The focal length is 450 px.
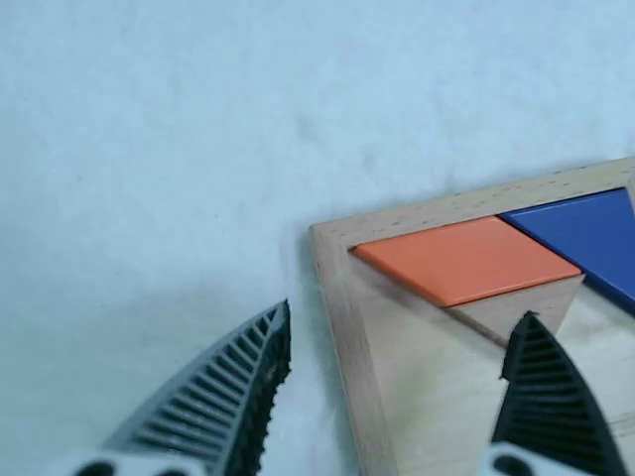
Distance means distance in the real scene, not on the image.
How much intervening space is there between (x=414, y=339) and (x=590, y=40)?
5.36 inches

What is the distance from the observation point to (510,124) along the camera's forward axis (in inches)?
6.50

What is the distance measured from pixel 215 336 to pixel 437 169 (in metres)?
0.095

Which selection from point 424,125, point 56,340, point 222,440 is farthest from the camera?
point 424,125

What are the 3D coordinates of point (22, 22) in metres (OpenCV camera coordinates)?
(-0.101, -0.073, 0.152)

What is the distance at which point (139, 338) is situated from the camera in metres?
0.140

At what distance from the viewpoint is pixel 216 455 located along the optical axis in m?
0.079

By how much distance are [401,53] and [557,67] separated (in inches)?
2.39

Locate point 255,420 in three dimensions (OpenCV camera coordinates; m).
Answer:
(-0.012, 0.037, 0.090)

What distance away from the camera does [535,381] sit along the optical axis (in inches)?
3.66

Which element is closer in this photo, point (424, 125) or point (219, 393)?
point (219, 393)

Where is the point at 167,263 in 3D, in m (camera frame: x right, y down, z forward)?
(-0.048, 0.008, 0.144)

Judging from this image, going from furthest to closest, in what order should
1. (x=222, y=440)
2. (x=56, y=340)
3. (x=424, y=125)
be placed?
1. (x=424, y=125)
2. (x=56, y=340)
3. (x=222, y=440)

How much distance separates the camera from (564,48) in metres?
0.173

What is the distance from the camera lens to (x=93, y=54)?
0.501 ft

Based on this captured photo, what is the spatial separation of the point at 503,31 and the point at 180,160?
0.425 ft

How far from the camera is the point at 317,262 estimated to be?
0.146m

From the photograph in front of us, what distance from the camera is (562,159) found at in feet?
0.541

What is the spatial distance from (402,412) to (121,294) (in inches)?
3.79

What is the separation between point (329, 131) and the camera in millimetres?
157

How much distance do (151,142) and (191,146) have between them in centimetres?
1.3

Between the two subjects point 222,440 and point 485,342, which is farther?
point 485,342
